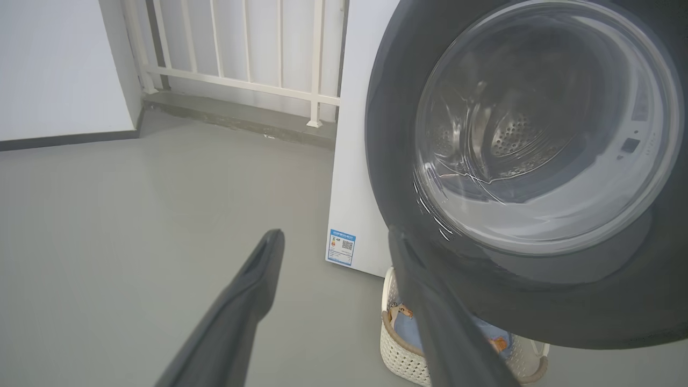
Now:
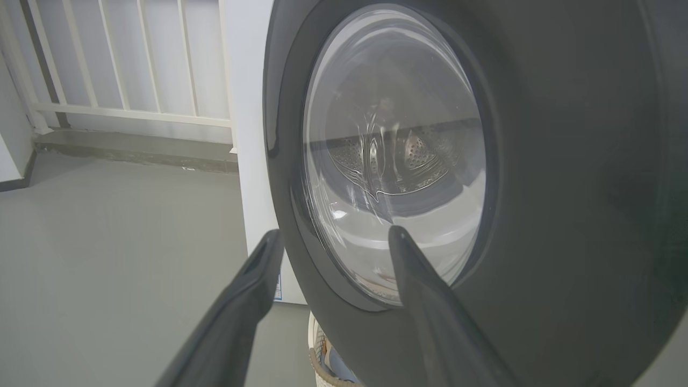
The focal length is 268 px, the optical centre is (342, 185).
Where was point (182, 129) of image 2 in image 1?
[266, 99]
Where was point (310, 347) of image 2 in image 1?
[383, 310]
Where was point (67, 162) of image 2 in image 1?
[168, 120]
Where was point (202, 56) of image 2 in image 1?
[293, 30]
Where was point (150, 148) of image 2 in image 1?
[237, 114]
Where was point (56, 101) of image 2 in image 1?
[162, 65]
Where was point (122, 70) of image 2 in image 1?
[221, 40]
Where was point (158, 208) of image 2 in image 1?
[243, 168]
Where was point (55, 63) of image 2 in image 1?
[164, 30]
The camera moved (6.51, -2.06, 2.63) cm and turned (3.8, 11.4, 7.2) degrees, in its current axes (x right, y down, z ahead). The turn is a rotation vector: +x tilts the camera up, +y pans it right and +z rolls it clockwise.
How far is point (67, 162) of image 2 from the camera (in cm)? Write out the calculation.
In image 1: (168, 120)
Lens distortion: too large to triangulate
Estimated depth ≈ 131.5 cm
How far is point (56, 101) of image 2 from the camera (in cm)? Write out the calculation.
In image 1: (162, 65)
Lens distortion: too large to triangulate
Estimated depth ≈ 126.3 cm
